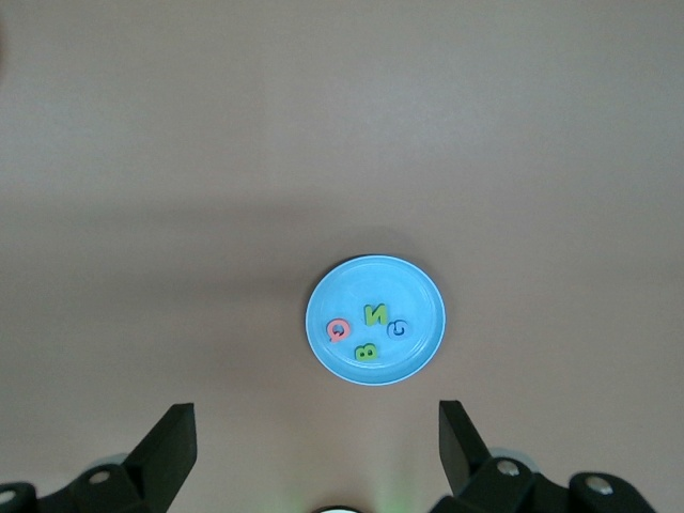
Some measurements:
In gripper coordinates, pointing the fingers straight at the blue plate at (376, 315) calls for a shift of 6.2 centimetres to the right and 7.3 centimetres down.
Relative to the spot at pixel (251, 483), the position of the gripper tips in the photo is higher.
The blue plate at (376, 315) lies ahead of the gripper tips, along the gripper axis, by 42.8 centimetres.
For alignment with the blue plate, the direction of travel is right.
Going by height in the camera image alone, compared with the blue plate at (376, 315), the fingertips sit lower.
